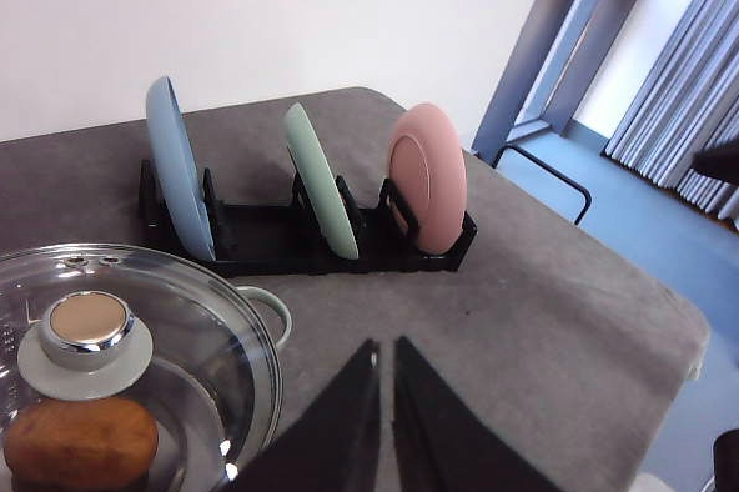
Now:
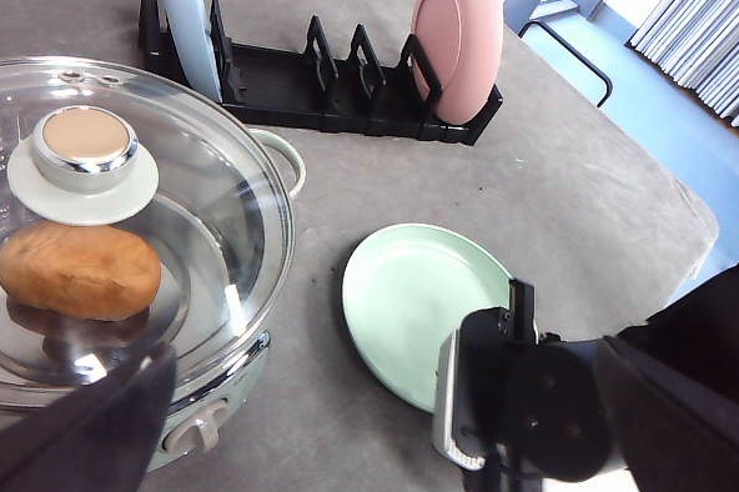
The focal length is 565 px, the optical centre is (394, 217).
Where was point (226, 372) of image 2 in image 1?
out of view
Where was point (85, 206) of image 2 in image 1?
[86, 382]
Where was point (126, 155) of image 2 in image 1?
[124, 331]
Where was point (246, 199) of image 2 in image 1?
[237, 352]
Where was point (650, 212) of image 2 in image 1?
[638, 318]
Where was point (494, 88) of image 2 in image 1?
[467, 218]
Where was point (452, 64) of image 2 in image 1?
[425, 202]
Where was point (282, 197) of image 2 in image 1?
[269, 349]
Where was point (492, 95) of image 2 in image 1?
[466, 225]
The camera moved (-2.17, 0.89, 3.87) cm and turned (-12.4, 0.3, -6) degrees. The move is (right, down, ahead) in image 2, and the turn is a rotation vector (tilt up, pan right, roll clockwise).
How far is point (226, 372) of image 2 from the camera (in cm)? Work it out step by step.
Same point in image 1: out of view, so can't triangulate
Depth by eye ~ 32.6 cm
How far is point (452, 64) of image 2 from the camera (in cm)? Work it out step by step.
Same point in image 1: (425, 202)
Lens distortion: small
Without the rotation = (425, 202) rotated by (12.4, -0.3, 6) degrees = (431, 81)
Parallax in x = 431 - 452 = -21 px
Pixels from centre = 431 - 394 = 37 px
Depth = (focal length * move right - pixels from centre * move ahead) / parallax = (565 * (-2.17) - 37 * 3.87) / (-21) = (-1226.05 - 143.19) / (-21) = -1369.24 / (-21) = 65.2 cm
